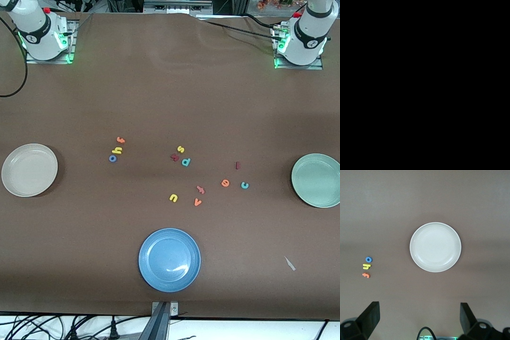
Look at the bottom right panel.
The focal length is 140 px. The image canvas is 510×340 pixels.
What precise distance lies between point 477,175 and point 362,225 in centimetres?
46.7

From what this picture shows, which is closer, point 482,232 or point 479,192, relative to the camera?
point 479,192

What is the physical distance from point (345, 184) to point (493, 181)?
535 mm

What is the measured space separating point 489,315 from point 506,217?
43.7 cm

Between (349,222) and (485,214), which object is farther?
(349,222)

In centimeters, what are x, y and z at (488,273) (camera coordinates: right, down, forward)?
(26.6, 7.9, 56.2)

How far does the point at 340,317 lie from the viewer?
70.5cm

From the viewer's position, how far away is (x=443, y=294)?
0.61 metres

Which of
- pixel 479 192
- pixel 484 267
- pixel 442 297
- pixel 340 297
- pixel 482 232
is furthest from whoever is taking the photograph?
pixel 340 297

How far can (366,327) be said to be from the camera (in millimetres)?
120

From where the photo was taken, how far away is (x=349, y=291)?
654mm

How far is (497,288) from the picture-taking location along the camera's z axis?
577mm

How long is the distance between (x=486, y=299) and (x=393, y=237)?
1.583 feet

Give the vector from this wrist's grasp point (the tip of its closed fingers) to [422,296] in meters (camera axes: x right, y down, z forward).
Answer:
(-0.007, 0.127, 0.460)

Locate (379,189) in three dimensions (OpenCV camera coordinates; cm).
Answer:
(-16.6, -24.3, 51.0)

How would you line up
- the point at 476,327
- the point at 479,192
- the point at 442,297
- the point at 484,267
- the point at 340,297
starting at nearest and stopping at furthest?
the point at 476,327, the point at 479,192, the point at 484,267, the point at 442,297, the point at 340,297

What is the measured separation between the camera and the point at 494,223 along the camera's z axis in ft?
1.65

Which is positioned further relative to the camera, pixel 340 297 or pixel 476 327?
pixel 340 297

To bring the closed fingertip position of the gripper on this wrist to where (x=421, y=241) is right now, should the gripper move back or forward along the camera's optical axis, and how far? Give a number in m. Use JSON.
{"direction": "forward", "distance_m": 0.381}

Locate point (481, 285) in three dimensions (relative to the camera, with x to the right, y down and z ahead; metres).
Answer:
(0.243, 0.129, 0.579)

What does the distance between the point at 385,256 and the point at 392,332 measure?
40.8 cm

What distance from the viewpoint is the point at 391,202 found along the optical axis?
1.704 feet

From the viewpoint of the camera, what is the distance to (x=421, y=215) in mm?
522

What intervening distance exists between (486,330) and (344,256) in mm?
644

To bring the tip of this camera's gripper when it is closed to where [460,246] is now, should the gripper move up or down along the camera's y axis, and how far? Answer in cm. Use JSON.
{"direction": "up", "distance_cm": 9.2}

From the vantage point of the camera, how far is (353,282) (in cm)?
63.7

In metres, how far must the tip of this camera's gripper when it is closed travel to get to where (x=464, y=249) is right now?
0.42
